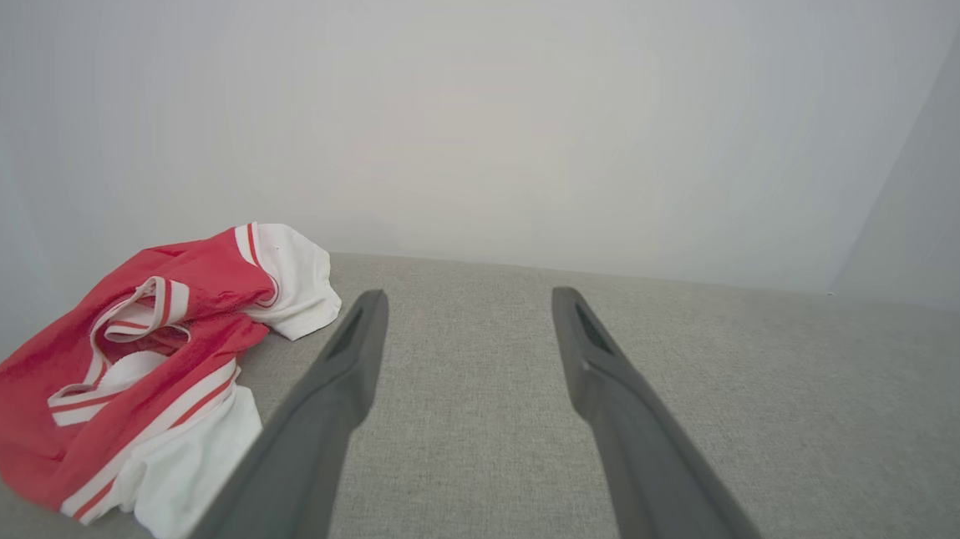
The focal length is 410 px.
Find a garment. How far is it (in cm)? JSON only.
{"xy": [169, 343], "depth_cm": 24.6}
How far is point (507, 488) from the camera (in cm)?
22.0
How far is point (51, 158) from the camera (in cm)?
52.6
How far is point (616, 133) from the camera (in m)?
0.57
